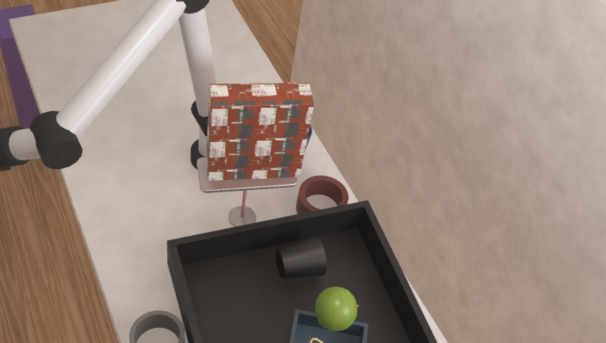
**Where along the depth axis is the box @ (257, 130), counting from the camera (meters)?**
1.23 m

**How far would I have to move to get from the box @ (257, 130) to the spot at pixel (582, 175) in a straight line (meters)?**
0.58 m

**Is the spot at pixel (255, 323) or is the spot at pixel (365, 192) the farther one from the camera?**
the spot at pixel (365, 192)

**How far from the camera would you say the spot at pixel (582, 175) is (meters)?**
1.29 m

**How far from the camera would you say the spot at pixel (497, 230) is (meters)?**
1.56 m

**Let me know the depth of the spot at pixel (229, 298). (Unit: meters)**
1.33 m

